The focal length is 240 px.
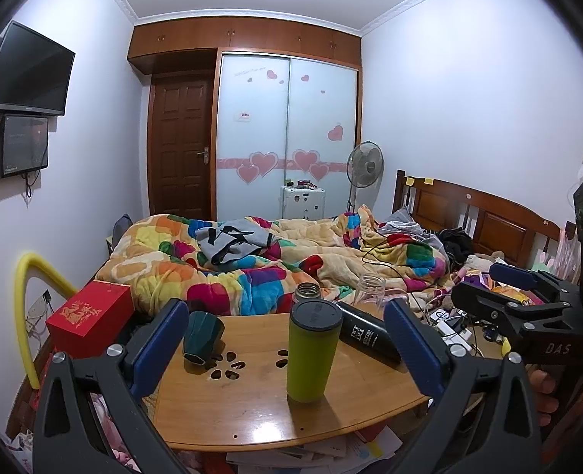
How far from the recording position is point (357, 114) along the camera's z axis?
2.322m

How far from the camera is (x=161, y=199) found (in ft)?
8.868

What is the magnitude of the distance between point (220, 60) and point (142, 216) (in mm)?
2104

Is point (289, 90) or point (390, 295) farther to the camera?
point (289, 90)

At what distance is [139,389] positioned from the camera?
62mm

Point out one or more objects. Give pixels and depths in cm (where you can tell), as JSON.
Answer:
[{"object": "tipped dark green cup", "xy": [202, 338], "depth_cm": 37.8}, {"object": "green tumbler", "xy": [312, 352], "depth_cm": 26.3}, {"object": "round wooden table", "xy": [248, 415], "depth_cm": 28.7}, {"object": "red box", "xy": [89, 315]}]

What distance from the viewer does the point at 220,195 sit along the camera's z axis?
230.9 centimetres

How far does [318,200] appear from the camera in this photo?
209.7cm

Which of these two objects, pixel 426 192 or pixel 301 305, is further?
pixel 426 192

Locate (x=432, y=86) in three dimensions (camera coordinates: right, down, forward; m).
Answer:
(1.086, -1.132, 1.280)

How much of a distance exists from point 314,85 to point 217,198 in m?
1.583

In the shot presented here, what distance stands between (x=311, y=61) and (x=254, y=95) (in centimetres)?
74.6

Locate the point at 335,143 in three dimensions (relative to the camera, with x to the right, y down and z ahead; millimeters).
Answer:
(482, -1010, 2392)

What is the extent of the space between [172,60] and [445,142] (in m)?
2.752

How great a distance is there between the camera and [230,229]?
1098 mm

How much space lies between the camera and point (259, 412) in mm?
295

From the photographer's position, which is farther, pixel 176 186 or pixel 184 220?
pixel 176 186

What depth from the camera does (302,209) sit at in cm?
207.2
